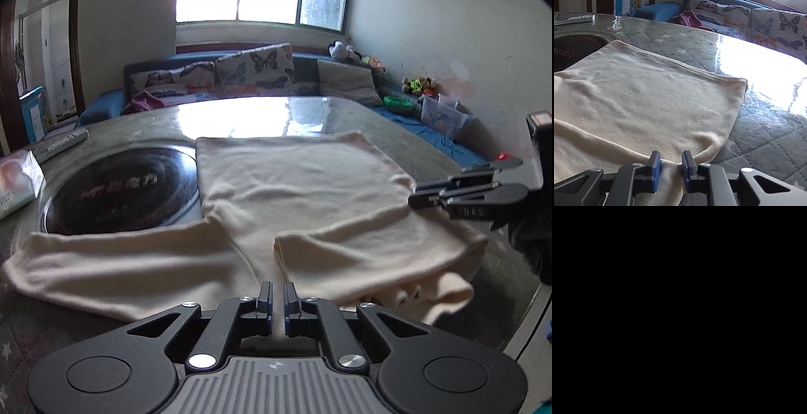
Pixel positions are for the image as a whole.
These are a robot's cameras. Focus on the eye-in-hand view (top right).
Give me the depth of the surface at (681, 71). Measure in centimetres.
It's 31.7 cm away.
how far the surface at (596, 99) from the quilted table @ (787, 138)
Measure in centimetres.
It comes to 26.1 cm.
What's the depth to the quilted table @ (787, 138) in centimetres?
Estimated at 22.8 cm.
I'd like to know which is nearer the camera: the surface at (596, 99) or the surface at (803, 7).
Should be the surface at (596, 99).
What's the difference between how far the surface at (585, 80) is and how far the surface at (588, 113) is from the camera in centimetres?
5.1 cm.
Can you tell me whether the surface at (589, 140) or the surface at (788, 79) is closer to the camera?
The surface at (589, 140) is in front.
